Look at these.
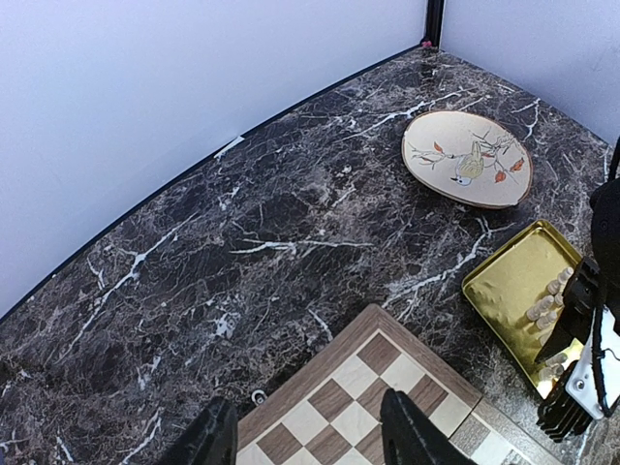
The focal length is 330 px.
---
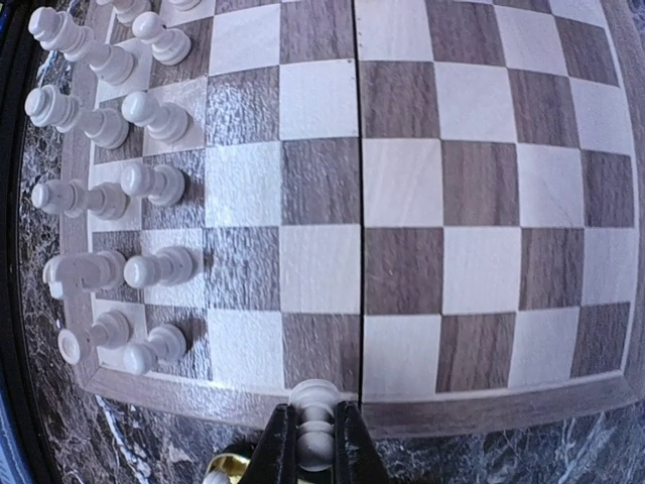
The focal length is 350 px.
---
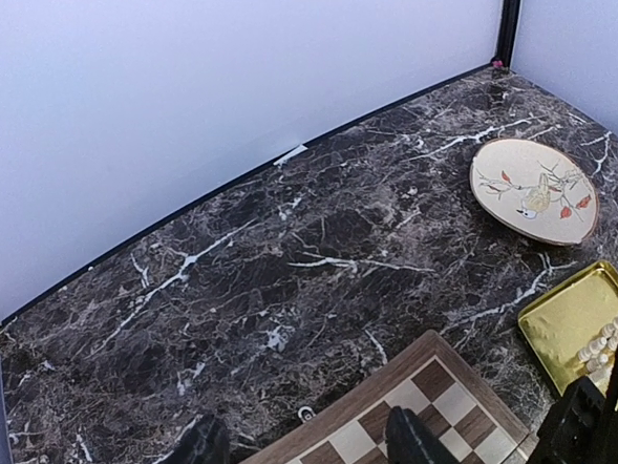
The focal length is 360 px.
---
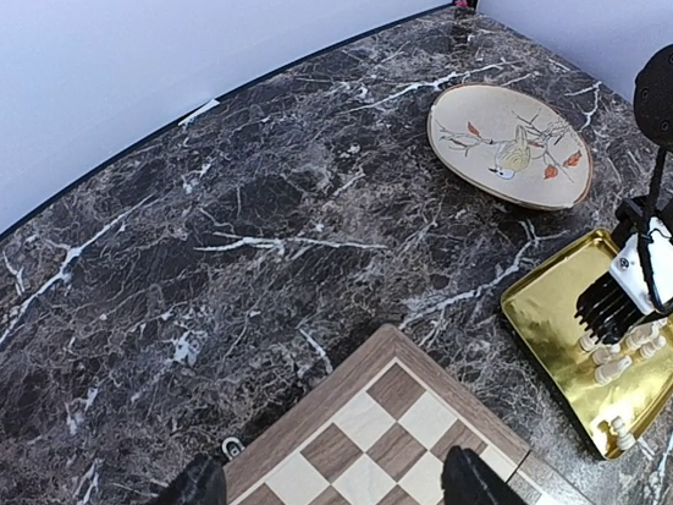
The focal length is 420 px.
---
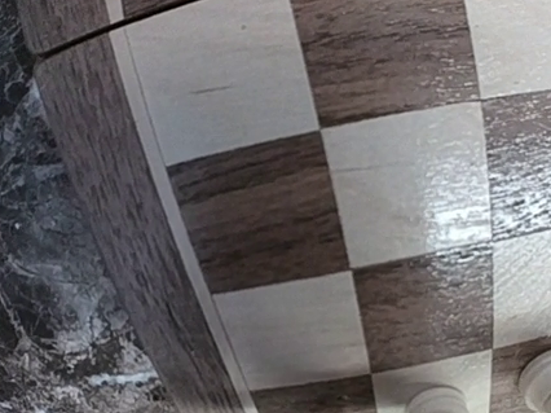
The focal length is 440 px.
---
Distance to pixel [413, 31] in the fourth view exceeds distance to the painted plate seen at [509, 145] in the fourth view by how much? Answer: 157 mm
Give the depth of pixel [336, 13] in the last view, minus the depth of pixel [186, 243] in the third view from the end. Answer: -399 mm
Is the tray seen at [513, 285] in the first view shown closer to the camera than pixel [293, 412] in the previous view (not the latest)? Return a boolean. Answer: false
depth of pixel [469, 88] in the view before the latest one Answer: 473 mm
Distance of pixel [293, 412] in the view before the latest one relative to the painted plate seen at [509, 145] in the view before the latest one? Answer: 362 mm
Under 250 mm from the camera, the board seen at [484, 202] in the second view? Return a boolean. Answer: true
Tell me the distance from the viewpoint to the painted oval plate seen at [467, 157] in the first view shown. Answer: 429 mm
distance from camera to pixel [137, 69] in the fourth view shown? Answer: 397 mm
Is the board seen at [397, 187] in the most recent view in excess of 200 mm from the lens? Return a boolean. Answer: false
